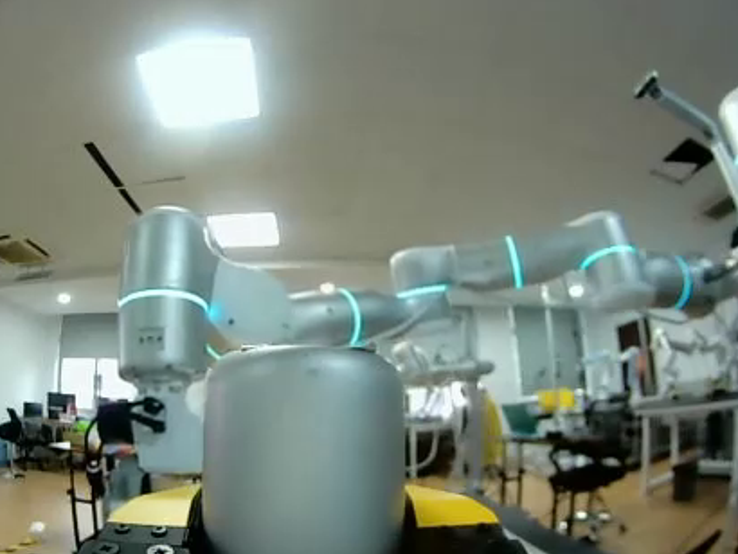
> Depth to the surface at column 18, row 229, please. [m]
2.44 m
> Depth to the surface at column 454, row 193, please. [m]
3.15 m
> Depth to the surface at column 377, row 67, please. [m]
1.85 m
> Depth to the surface at column 60, row 499, please. [m]
2.25 m
> Depth to the surface at column 454, row 362, please. [m]
2.06 m
> Depth to the surface at column 360, row 162, please. [m]
2.68 m
